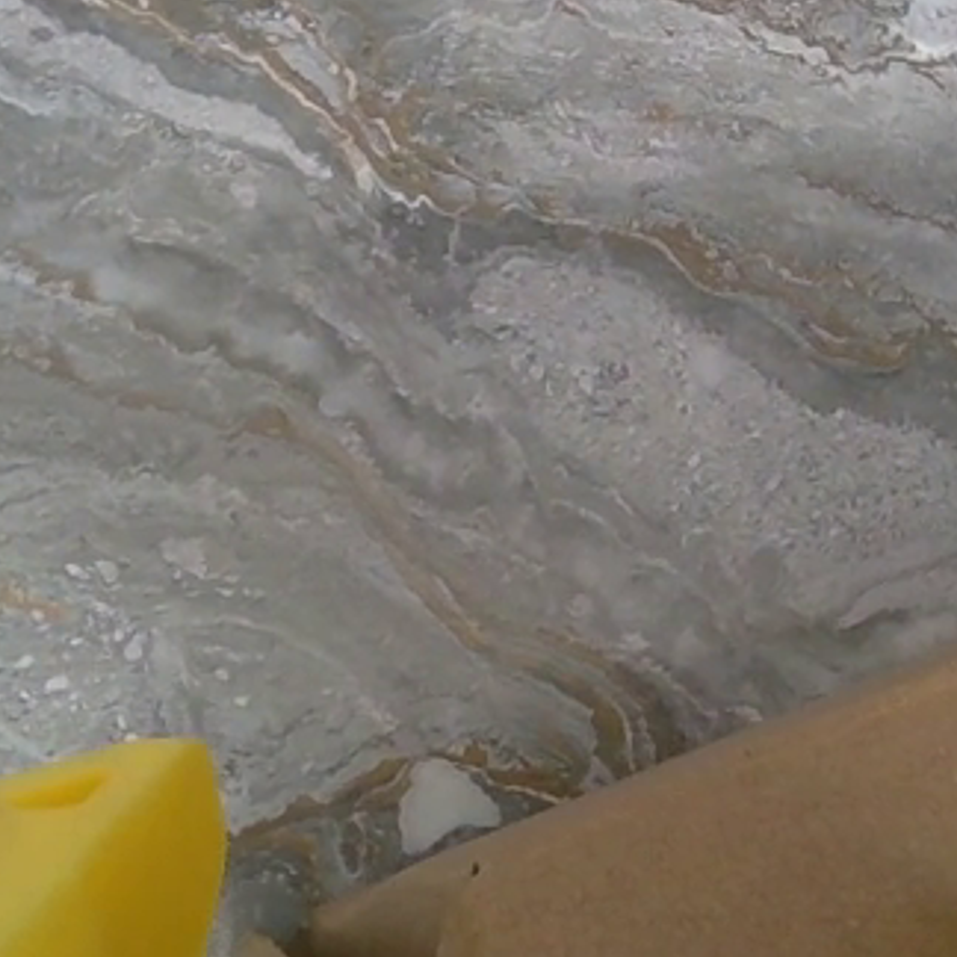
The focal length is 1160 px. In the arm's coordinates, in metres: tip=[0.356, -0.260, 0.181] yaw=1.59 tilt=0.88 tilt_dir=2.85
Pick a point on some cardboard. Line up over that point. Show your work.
Cardboard: at (754, 905)
Going straight down, the gripper lands at: (565, 805)
Offset right in the picture ≈ 0.016 m
Offset up in the picture ≈ -0.008 m
Picture right, in the arm's axes = (cos(yaw), sin(yaw)) = (cos(1.59), sin(1.59)) = (-0.019, 1.000)
Picture up, in the arm's axes = (-sin(yaw), cos(yaw)) = (-1.000, -0.019)
Move = offset right × picture right + offset up × picture up = 0.016 × (-0.019, 1.000) + (-0.008) × (-1.000, -0.019) = (0.008, 0.016) m
Target = tip + move = (0.356, -0.260) + (0.008, 0.016) = (0.364, -0.244) m
Length of the move = √(0.008² + 0.016²) = 0.018 m
Already lined up (within 0.02 m)? 0.018 < 0.02, so yes
